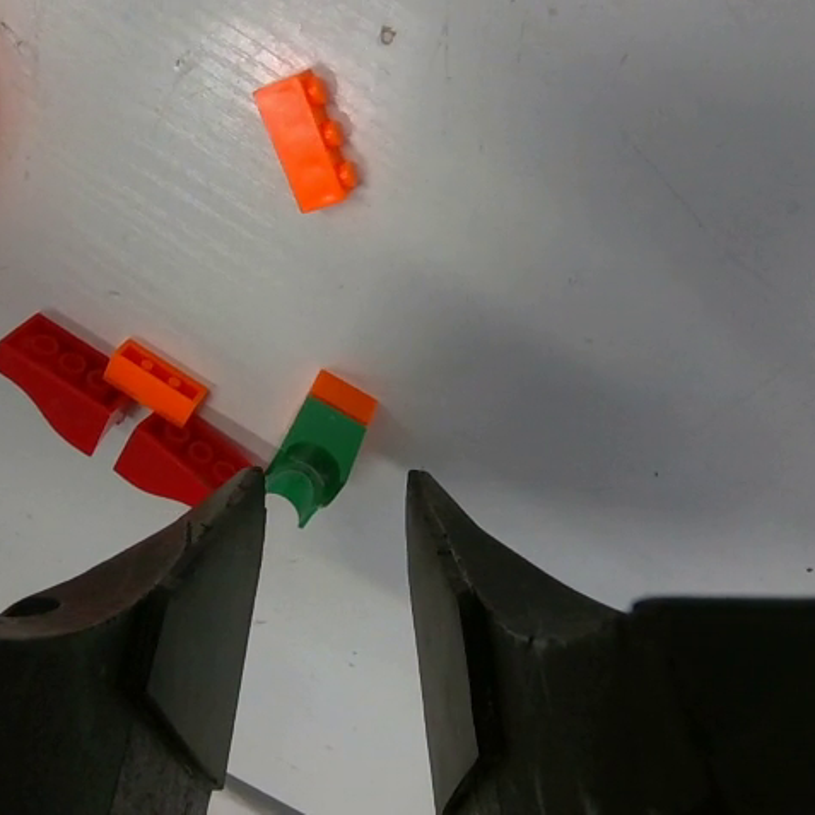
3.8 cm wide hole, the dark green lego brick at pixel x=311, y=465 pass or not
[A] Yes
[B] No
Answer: [A]
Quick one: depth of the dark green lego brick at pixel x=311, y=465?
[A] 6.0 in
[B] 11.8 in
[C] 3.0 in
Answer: [A]
